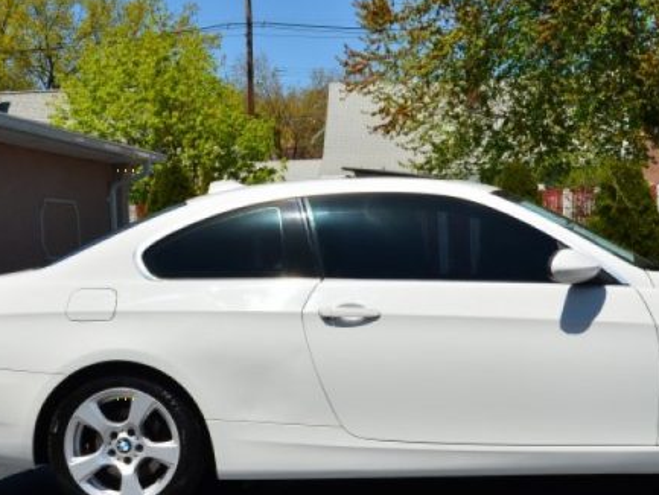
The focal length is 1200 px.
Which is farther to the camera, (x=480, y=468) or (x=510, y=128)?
(x=510, y=128)

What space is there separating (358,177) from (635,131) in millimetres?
20078

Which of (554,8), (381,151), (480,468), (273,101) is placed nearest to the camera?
(480,468)

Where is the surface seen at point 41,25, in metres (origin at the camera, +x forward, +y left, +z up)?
(58.04, 13.39, 10.35)

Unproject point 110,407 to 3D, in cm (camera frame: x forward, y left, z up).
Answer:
(569, 103, -75)

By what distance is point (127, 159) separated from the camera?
1856 centimetres

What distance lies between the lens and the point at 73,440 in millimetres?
5704

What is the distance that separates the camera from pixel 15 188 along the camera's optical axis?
1508 centimetres

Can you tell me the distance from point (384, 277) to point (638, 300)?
118 centimetres

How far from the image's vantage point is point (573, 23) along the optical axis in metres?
23.8

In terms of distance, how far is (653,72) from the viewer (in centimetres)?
2371

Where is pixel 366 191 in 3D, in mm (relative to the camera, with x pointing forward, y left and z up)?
(5820, -178, 271)

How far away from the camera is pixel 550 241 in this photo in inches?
219

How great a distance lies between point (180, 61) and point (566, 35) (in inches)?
470

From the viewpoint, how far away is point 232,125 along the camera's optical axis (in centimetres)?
3143

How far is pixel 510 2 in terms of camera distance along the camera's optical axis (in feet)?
79.7

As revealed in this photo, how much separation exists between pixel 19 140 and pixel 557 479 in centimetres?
960

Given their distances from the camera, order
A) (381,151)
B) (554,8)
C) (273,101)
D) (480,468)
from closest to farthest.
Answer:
(480,468) < (554,8) < (381,151) < (273,101)

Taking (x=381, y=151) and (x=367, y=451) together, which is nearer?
(x=367, y=451)

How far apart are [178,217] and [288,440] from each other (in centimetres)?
123

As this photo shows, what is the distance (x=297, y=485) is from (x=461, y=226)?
1772 mm

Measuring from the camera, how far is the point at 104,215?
1906 cm

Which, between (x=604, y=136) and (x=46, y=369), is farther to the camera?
(x=604, y=136)
